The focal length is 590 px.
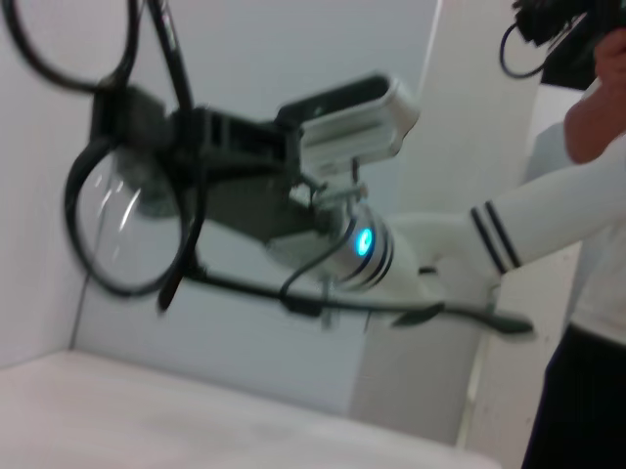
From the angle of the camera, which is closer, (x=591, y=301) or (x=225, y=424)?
(x=225, y=424)

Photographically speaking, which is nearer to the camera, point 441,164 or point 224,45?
point 224,45

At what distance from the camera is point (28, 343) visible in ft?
2.375

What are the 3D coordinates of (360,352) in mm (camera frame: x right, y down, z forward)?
(72, 153, 792)

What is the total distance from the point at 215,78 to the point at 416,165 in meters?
1.119

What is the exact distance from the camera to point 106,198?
2.692 ft

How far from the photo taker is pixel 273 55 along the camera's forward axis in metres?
0.790

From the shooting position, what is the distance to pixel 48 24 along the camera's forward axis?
62.9cm

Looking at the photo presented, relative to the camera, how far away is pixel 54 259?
737 mm

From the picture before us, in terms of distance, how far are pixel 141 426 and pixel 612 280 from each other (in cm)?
70.1

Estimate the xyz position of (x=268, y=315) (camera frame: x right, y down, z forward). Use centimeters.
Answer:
(-5.1, 10.4, 79.8)

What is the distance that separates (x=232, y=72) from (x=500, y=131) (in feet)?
3.971

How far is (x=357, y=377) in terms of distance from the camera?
0.795 metres

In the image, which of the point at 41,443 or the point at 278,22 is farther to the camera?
the point at 278,22

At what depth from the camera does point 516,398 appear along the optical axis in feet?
5.654

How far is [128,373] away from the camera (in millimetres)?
773

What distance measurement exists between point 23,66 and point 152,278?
31.8 cm

